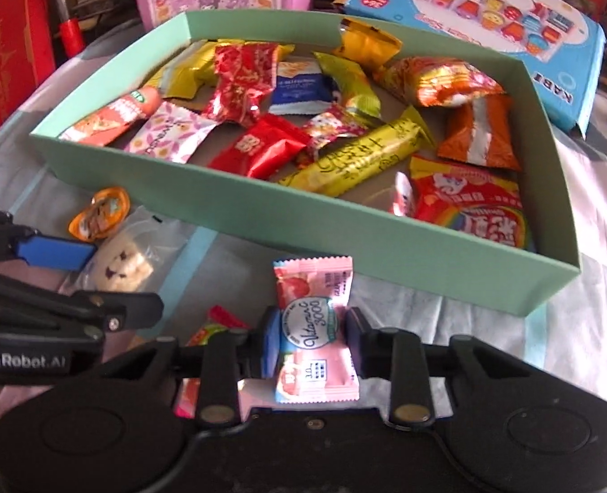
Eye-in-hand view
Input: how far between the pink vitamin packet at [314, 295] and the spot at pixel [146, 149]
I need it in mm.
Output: 167 mm.
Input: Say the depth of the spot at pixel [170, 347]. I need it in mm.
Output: 82 mm.
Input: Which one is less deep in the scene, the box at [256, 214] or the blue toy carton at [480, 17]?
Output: The box.
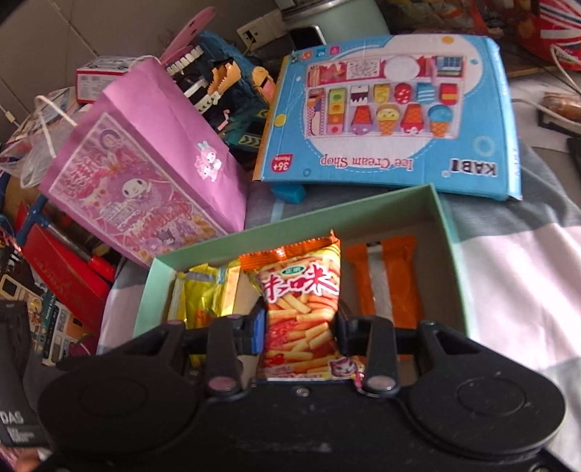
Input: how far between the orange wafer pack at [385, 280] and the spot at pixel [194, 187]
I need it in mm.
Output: 240 mm.
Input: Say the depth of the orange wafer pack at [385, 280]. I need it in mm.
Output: 223 mm.
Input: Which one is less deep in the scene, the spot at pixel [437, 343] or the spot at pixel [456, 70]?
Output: The spot at pixel [437, 343].
